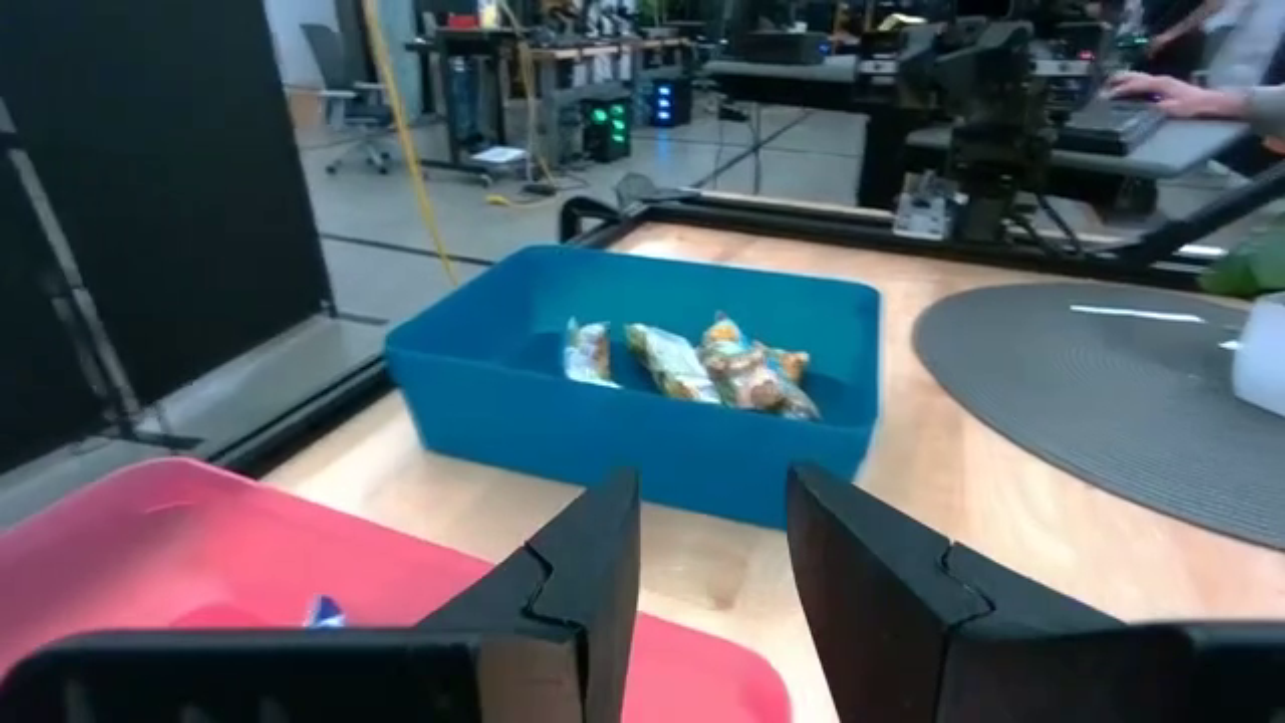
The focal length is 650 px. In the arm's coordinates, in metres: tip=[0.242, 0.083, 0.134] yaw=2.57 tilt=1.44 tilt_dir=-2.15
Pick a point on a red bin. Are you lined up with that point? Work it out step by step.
Red bin: pixel (239, 563)
Going straight down, the gripper lands: below the image
Error right in the image ~ -0.164 m
Error up in the image ~ 0.096 m
Image right, in the arm's axes = (cos(yaw), sin(yaw)) = (cos(2.57), sin(2.57)) = (-0.841, 0.541)
Image up, in the arm's axes = (-sin(yaw), cos(yaw)) = (-0.541, -0.841)
Move = error right * image right + error up * image up = -0.164 * (-0.841, 0.541) + 0.096 * (-0.541, -0.841) = (0.086, -0.169) m
Goal = tip + move = (0.242, 0.083) + (0.086, -0.169) = (0.328, -0.086) m
Distance to move = sqrt(0.086**2 + (-0.169)**2) = 0.190 m
Lined up (within 0.02 m)? 0.190 >= 0.02, so no
